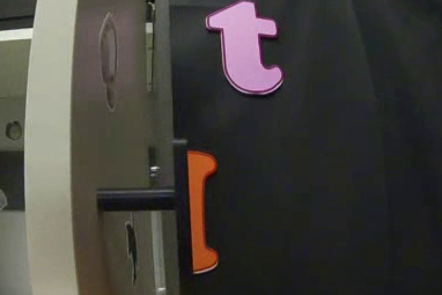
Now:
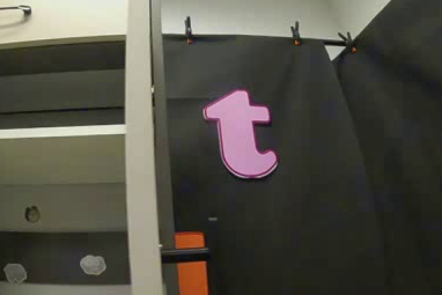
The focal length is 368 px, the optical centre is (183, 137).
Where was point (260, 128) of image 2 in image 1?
[267, 43]
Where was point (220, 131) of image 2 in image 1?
[223, 42]
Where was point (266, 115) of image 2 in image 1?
[273, 28]
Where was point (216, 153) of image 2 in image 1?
[219, 64]
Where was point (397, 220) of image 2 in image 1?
[403, 156]
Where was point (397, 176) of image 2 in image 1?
[407, 110]
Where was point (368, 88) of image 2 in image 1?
[382, 14]
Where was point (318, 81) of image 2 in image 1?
[330, 1]
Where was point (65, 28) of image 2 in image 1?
out of view
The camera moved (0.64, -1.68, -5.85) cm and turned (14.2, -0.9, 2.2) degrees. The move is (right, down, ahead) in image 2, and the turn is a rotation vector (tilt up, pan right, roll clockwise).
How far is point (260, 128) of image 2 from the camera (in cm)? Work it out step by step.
Same point in image 1: (267, 43)
Lens distortion: too large to triangulate
Depth by eye ~ 87.3 cm
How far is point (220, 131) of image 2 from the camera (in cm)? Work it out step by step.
Same point in image 1: (223, 42)
Lens distortion: too large to triangulate
Depth by eye ~ 85.1 cm
